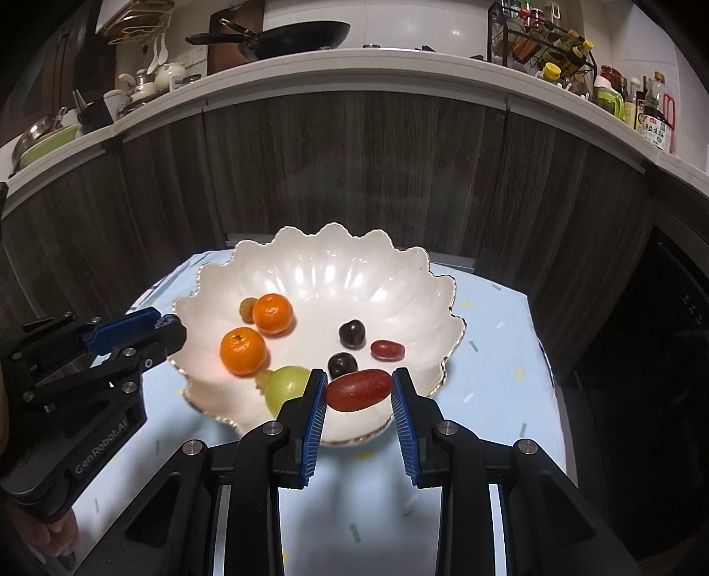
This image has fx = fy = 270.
The distance of the light blue cloth at (496, 354) from the red grape tomato at (358, 389) is about 8.7 inches.
Of the light blue cloth at (496, 354) and the red grape tomato at (358, 389), the camera is closer to the red grape tomato.
The distance from the camera to the spot at pixel (523, 412) comes out to 8.4 inches.
